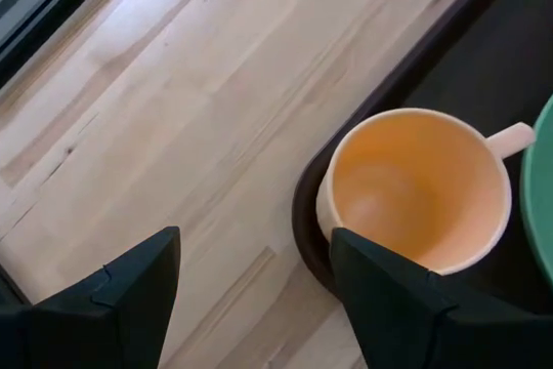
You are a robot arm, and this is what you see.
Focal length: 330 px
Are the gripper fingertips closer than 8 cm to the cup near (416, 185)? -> No.
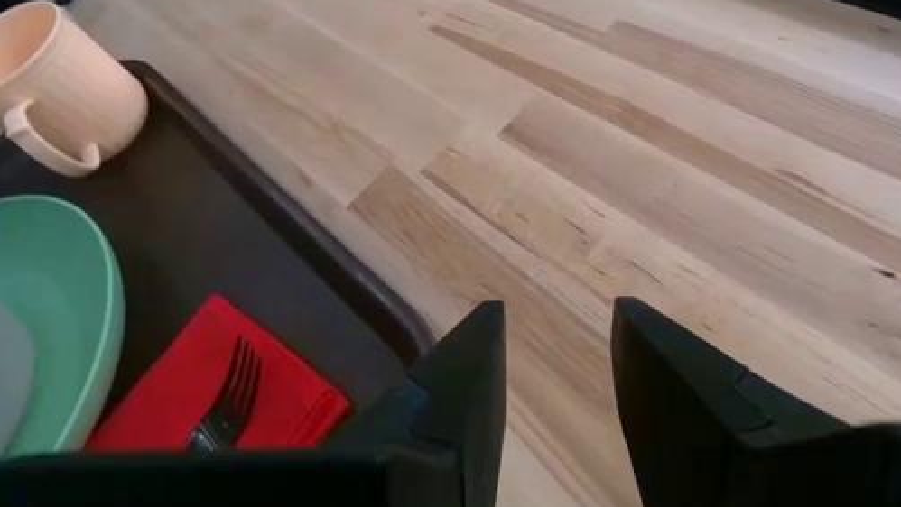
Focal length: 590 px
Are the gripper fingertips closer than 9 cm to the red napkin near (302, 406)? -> No.
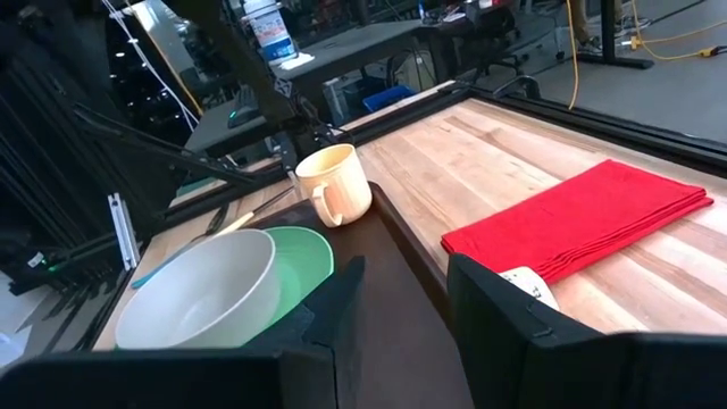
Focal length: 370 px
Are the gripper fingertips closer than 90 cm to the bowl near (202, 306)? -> Yes.
